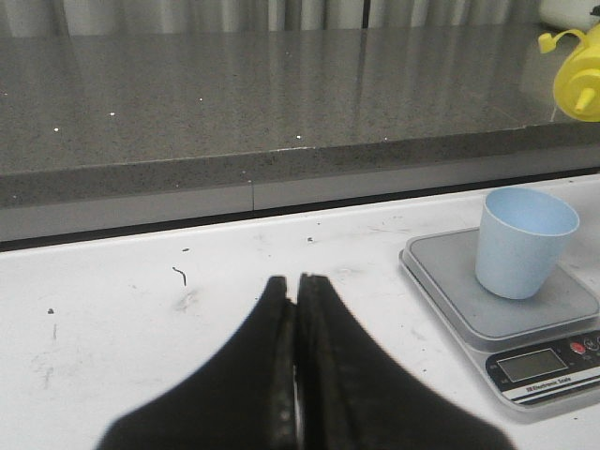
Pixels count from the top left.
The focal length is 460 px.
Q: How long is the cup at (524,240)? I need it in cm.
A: 10.1 cm
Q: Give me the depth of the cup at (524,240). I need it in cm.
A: 37.3 cm
